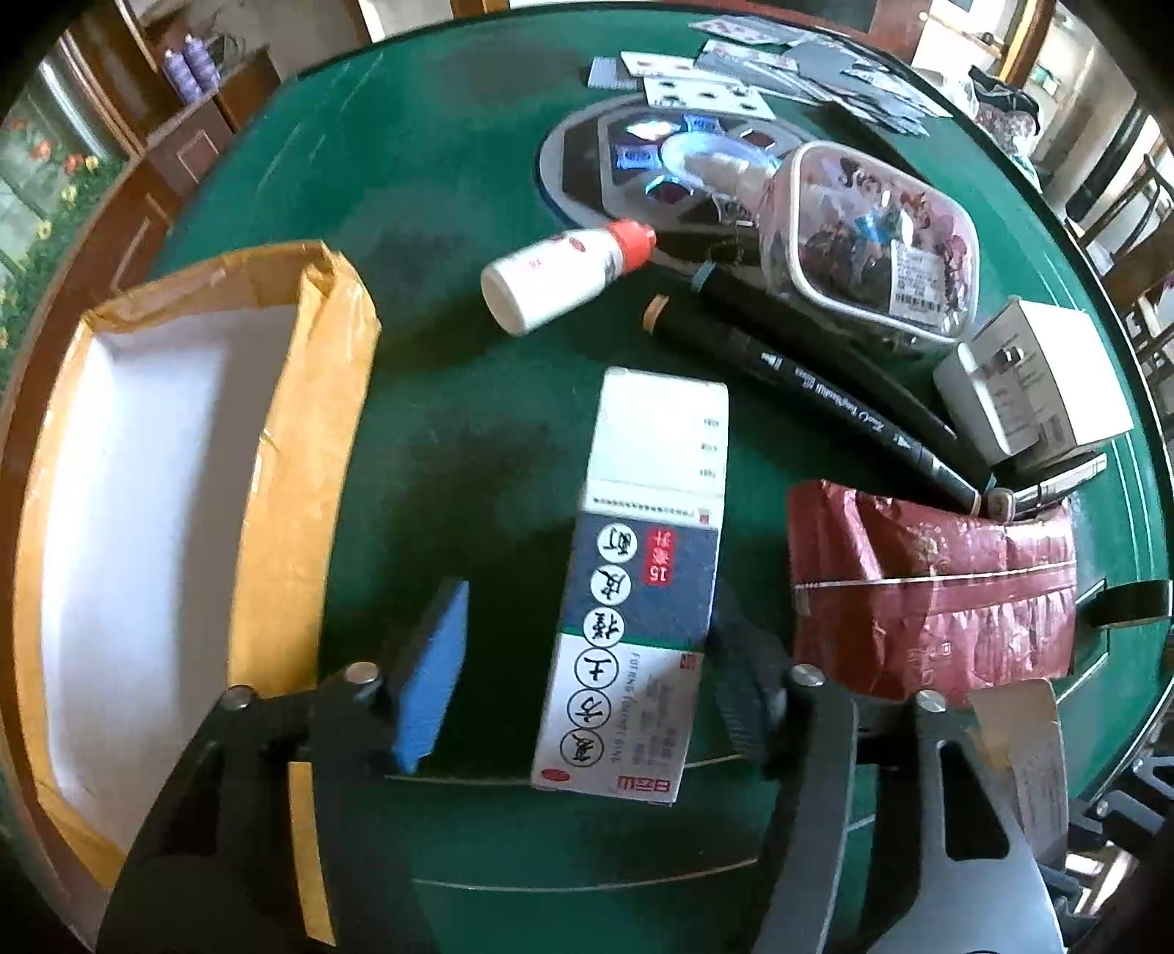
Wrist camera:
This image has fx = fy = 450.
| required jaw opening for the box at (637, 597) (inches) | 1.3 |
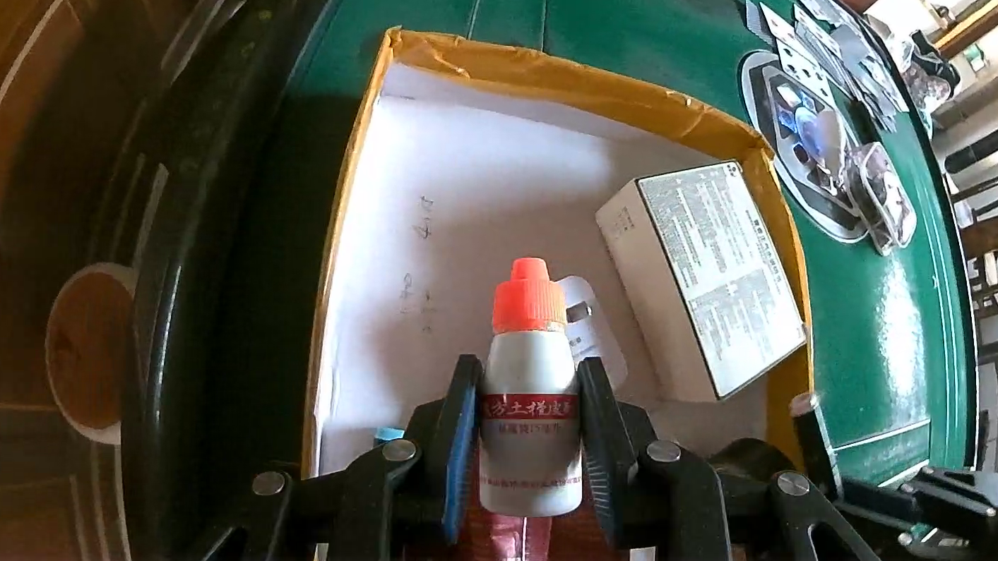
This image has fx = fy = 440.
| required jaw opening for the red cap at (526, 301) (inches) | 0.7 |
